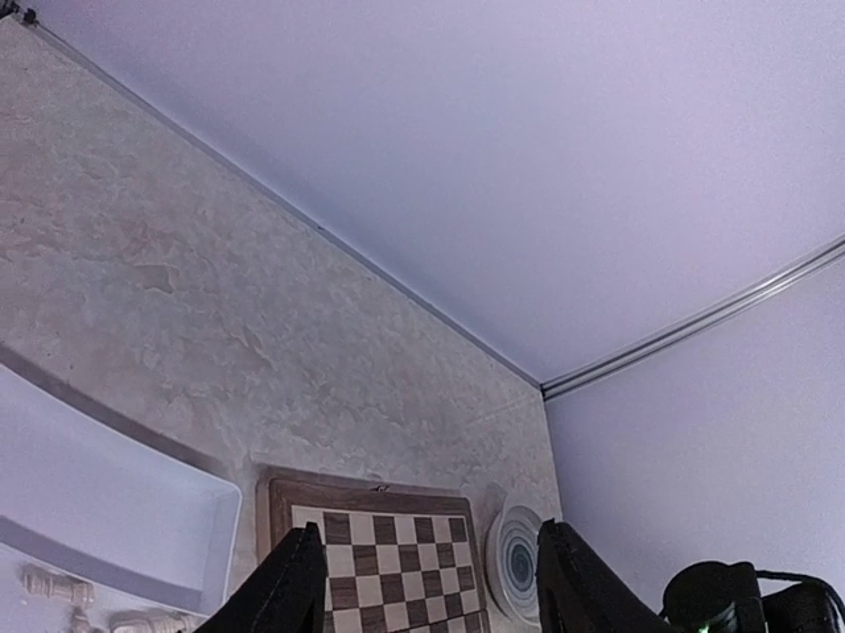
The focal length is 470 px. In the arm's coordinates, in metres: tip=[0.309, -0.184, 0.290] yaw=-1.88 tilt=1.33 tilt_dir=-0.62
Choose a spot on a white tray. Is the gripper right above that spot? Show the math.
White tray: at (119, 514)
Going straight down, the gripper lands at: (103, 574)
Gap right in the picture ≈ 0.002 m
Gap up in the picture ≈ 0.046 m
Picture right, in the arm's axes = (cos(yaw), sin(yaw)) = (cos(-1.88), sin(-1.88)) = (-0.304, -0.953)
Picture up, in the arm's axes = (-sin(yaw), cos(yaw)) = (0.953, -0.304)
Move = gap right × picture right + gap up × picture up = 0.002 × (-0.304, -0.953) + 0.046 × (0.953, -0.304) = (0.043, -0.016) m
Target = tip + move = (0.309, -0.184) + (0.043, -0.016) = (0.352, -0.200) m
Distance to move = √(0.043² + (-0.016)²) = 0.046 m
Lined up (within 0.02 m)? 0.046 ≥ 0.02, so no
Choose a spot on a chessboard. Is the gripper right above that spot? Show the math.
Chessboard: at (400, 550)
Going straight down, the gripper lands at: (103, 574)
Gap right in the picture ≈ 0.270 m
Gap up in the picture ≈ 0.083 m
Picture right, in the arm's axes = (cos(yaw), sin(yaw)) = (cos(-1.88), sin(-1.88)) = (-0.304, -0.953)
Picture up, in the arm's axes = (-sin(yaw), cos(yaw)) = (0.953, -0.304)
Move = gap right × picture right + gap up × picture up = 0.270 × (-0.304, -0.953) + 0.083 × (0.953, -0.304) = (-0.003, -0.283) m
Target = tip + move = (0.309, -0.184) + (-0.003, -0.283) = (0.306, -0.467) m
Distance to move = √((-0.003)² + (-0.283)²) = 0.283 m
Lined up (within 0.02 m)? 0.283 ≥ 0.02, so no
